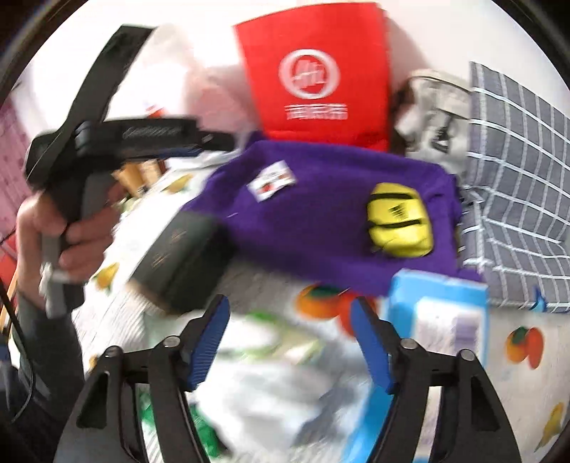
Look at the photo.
1. Find the distance between the spot at [403, 388] and the camera. Answer in millimetres. A rough figure will do. Don't use digits.
Forty-nine millimetres
2. Can you tell how far the spot at [268, 197] is from the camera? Answer in millimetres. A rough figure will do. Don't use digits.
Three hundred twenty-two millimetres
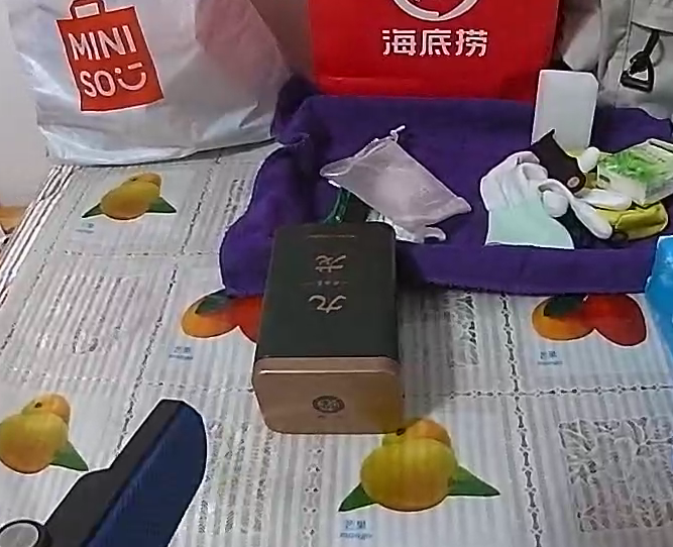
3. Find the distance between the spot at [514, 180] and the camera. Answer in millimetres. A rough figure will do. Don't use digits.
Four hundred seventy-eight millimetres
4. Can you tell how far the spot at [353, 30] is from the camera? Answer in millimetres. A rough figure will do. Don't use digits.
Five hundred thirty-eight millimetres
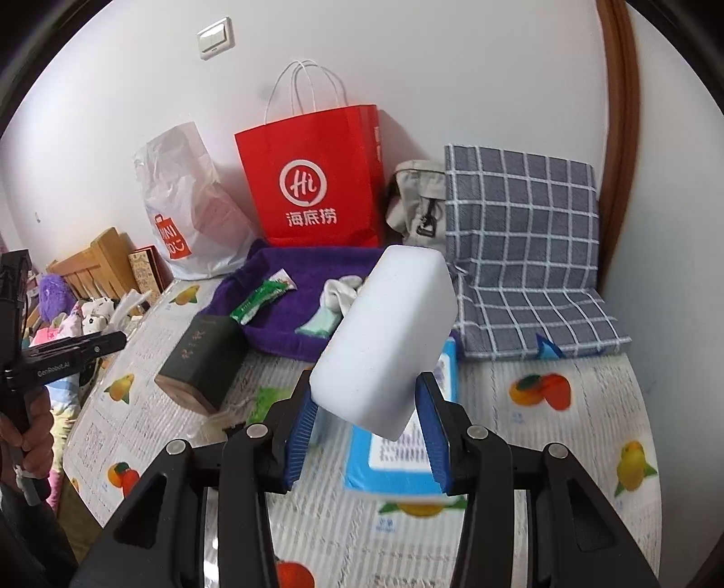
5. Find the distance between the spot at [317, 231] and the camera. Answer in millimetres. A rough figure will do. Don't use digits.
Four hundred eighty-four millimetres
6. Can you tell how far the spot at [557, 293] is from the camera? Answer in millimetres. A rough figure will do. Don't use digits.
Three hundred sixty-nine millimetres
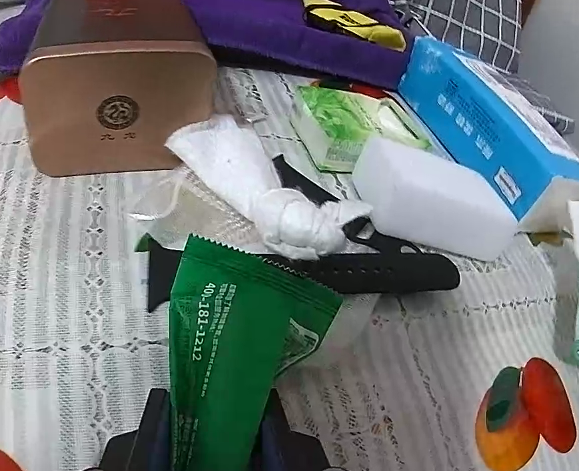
7. Find the distance between the spot at [508, 173] and the camera. Answer in millimetres. A rough figure will do. Don't use digits.
Two hundred forty millimetres
8. Can you tell how far the spot at [23, 381] is from the camera? Answer in millimetres. A rough figure will do. Don't use digits.
One hundred five millimetres
